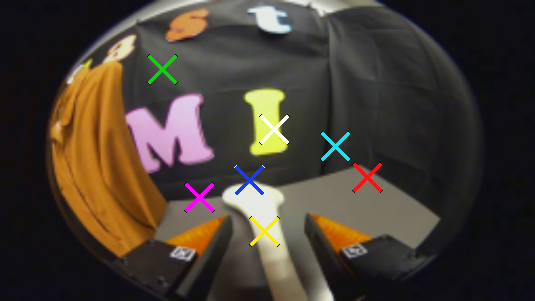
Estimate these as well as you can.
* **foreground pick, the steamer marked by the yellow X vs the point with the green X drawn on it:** steamer marked by the yellow X
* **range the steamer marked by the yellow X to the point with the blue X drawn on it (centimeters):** 57.0
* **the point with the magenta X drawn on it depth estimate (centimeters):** 66.4
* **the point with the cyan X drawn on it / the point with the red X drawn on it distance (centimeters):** 51.9
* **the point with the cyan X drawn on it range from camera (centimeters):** 81.1
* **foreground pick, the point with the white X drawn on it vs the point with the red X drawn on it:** point with the red X drawn on it
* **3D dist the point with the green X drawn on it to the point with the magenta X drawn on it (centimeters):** 69.7
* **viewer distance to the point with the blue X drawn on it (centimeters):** 73.1
